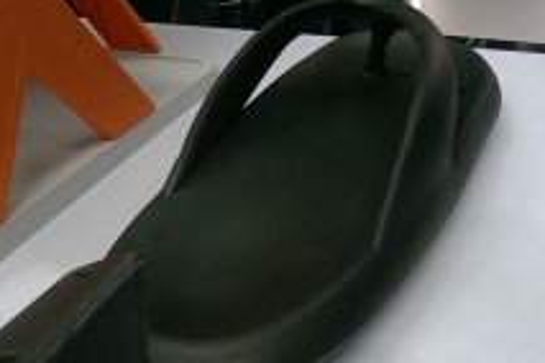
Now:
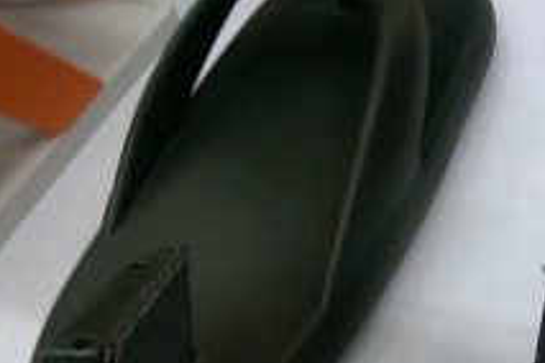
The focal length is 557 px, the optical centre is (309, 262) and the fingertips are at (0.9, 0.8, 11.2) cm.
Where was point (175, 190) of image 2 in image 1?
[230, 169]
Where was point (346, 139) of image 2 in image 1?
[381, 149]
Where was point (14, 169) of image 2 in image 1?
[69, 161]
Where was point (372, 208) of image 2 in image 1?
[414, 185]
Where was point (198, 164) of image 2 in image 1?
[249, 156]
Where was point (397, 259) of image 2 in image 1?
[428, 242]
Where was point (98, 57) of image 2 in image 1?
[149, 92]
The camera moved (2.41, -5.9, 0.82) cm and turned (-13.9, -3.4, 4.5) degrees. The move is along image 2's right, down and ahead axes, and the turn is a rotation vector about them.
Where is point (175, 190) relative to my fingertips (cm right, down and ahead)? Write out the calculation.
Match in image 1: (230, 169)
Lens distortion: small
Without the rotation = (230, 169) rotated by (13.9, 3.4, -4.5) degrees = (246, 28)
Disparity in y = 28 − 190 = -162 px
Pixels from centre = 28 − 262 = -234 px
Depth = (focal length × move down − pixels from centre × move ahead) ÷ disparity = (557 × (-5.9) − (-234) × 0.82) ÷ (-162) = (-3286.3 − (-191.88)) ÷ (-162) = -3094.42 ÷ (-162) = 19.1 cm
Right of the camera = (x − centre x) × depth ÷ focal length = (175 − 309) × 19.1 ÷ 557 = -4.6 cm
Down from the camera = (y − centre y) × depth ÷ focal length = (190 − 262) × 19.1 ÷ 557 = -2.5 cm
Offset = (right, down, depth) − fingertips = (-4.6, -2.5, 19.1) − (0.9, 0.8, 11.2) = (-5.5, -3.3, 7.9) cm
Would closing now pinch that exact spot? no
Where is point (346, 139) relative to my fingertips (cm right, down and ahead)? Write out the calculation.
Match in image 1: (381, 149)
Lens distortion: small
Without the rotation = (381, 149) rotated by (13.9, 3.4, -4.5) degrees = (407, -11)
Disparity in y = -11 − 139 = -150 px
Pixels from centre = -11 − 262 = -273 px
Depth = (focal length × move down − pixels from centre × move ahead) ÷ disparity = (557 × (-5.9) − (-273) × 0.82) ÷ (-150) = (-3286.3 − (-223.86)) ÷ (-150) = -3062.44 ÷ (-150) = 20.4 cm
Right of the camera = (x − centre x) × depth ÷ focal length = (346 − 309) × 20.4 ÷ 557 = 1.4 cm
Down from the camera = (y − centre y) × depth ÷ focal length = (139 − 262) × 20.4 ÷ 557 = -4.5 cm
Offset = (right, down, depth) − fingertips = (1.4, -4.5, 20.4) − (0.9, 0.8, 11.2) = (0.5, -5.3, 9.2) cm
Would closing now pinch that exact spot? no
